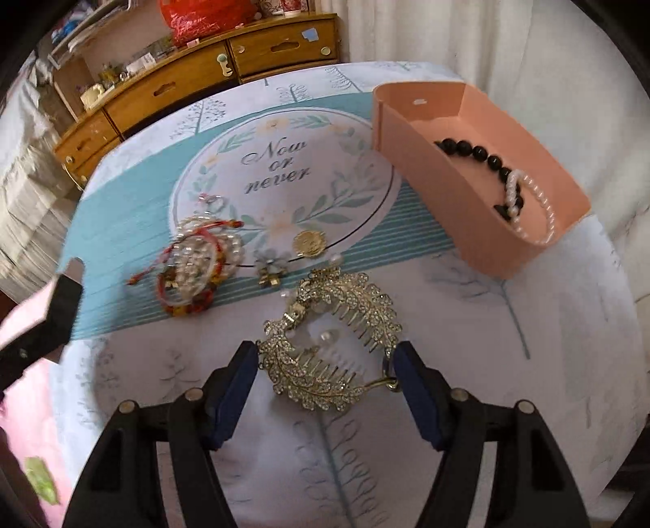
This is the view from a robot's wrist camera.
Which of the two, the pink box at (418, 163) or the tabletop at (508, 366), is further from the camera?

The more distant is the pink box.

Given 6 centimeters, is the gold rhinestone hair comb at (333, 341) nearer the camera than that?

no

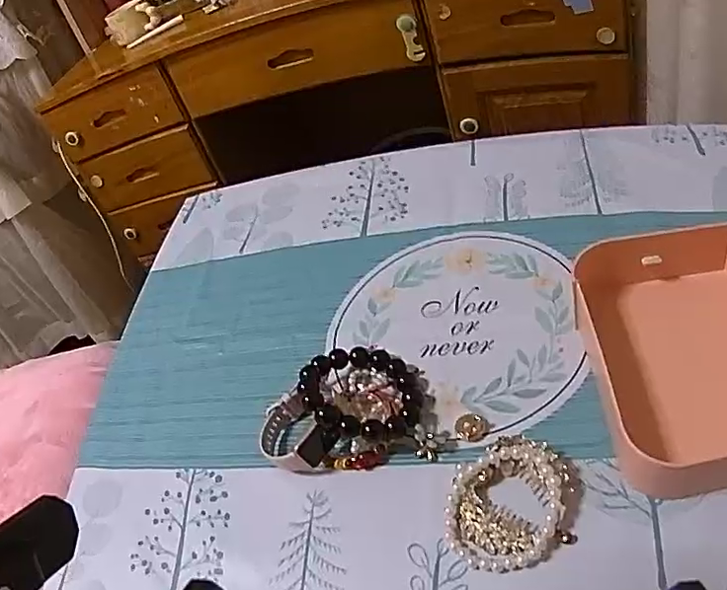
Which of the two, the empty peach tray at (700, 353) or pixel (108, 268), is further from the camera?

The more distant is pixel (108, 268).

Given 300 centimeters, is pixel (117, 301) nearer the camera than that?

yes

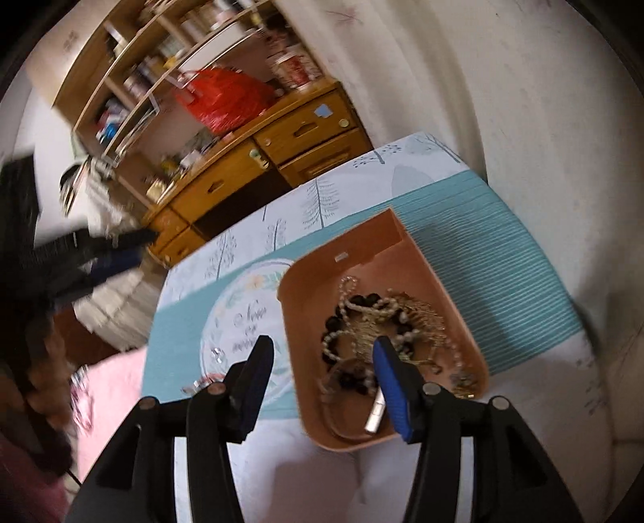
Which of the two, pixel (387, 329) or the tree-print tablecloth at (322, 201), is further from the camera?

The more distant is the tree-print tablecloth at (322, 201).

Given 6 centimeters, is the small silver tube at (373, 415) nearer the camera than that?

no

